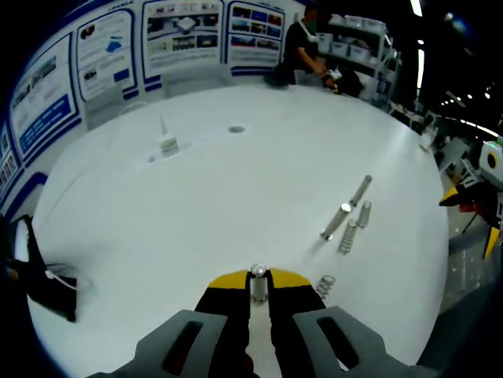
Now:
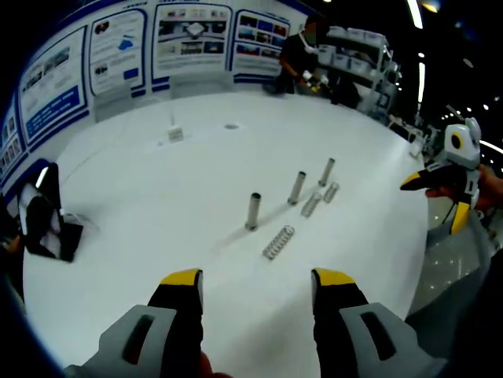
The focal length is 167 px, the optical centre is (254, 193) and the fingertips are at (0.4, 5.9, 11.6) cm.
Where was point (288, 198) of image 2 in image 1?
[321, 232]
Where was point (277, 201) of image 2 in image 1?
[308, 236]
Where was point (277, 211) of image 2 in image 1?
[309, 252]
